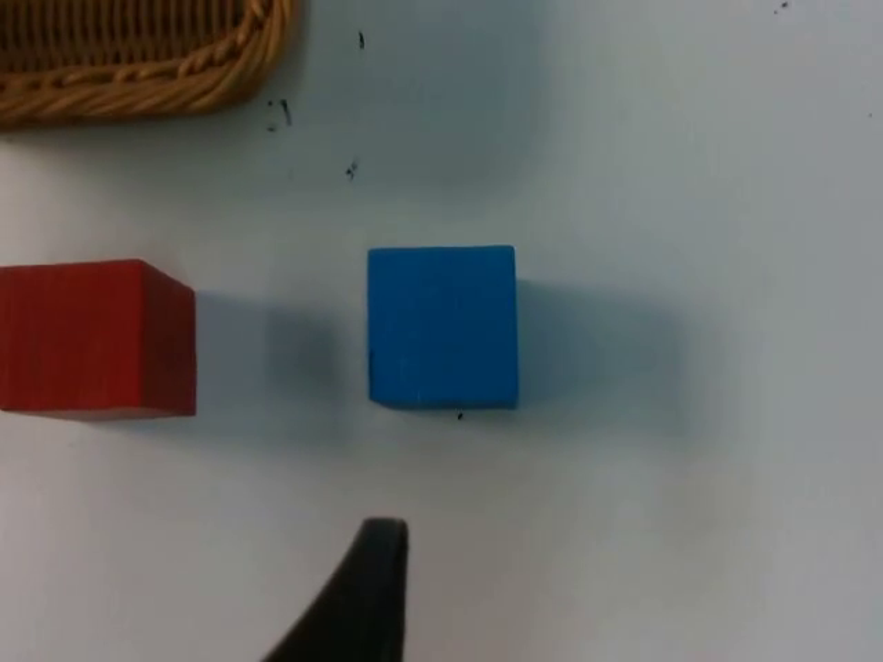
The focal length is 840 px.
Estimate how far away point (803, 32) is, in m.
0.332
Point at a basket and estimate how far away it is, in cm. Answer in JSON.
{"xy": [203, 54], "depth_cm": 30.6}
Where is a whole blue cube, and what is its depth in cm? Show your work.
Position in the image: (443, 311)
Opposite edges: (369, 326), (516, 326)
Size in the image = 516 - 369 = 147 px
Actual size ≈ 4.9 cm
Depth = focal length · actual size / size in the image = 840 · 4.9 / 147 = 28.0 cm
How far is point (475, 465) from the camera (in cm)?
31.7
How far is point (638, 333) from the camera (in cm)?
32.0
